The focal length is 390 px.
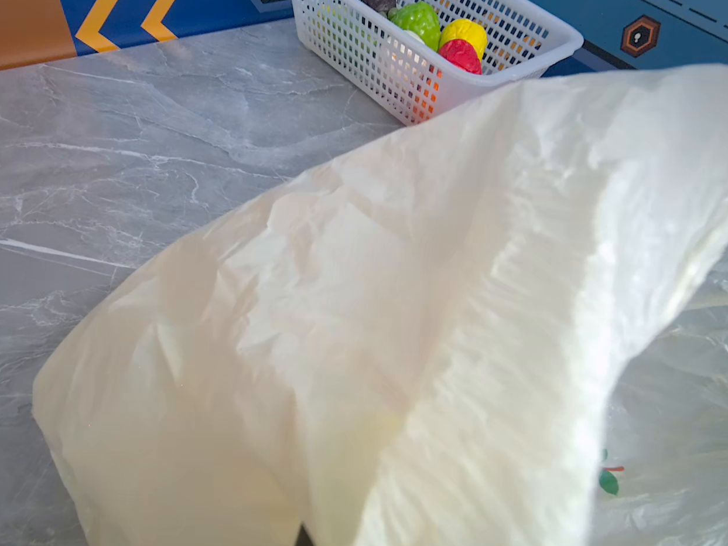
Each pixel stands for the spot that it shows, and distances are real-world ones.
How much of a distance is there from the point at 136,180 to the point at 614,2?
67.2cm

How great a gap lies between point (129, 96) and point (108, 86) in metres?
0.03

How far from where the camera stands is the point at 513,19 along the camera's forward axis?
58.3 cm

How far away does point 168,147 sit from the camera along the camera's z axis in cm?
40.2

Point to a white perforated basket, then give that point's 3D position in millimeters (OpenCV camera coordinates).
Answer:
[390,65], at (29, -228, 477)

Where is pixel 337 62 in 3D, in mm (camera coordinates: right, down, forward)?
(-40, -270, 552)

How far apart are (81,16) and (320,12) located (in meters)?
0.29

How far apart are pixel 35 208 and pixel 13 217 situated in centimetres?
1.7

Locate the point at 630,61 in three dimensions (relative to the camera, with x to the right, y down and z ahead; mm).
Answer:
(379, -283, 612)

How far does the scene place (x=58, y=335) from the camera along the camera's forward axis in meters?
0.27

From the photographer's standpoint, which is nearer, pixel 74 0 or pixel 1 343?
pixel 1 343

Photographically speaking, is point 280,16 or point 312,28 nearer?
point 312,28

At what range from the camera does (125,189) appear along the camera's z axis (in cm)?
35.8

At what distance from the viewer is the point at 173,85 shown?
0.47 metres

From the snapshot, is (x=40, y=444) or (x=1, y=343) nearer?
(x=40, y=444)

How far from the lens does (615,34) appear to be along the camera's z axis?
61.3 cm

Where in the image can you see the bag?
(452, 339)

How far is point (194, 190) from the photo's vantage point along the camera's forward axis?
0.38 metres

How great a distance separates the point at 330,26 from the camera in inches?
20.45
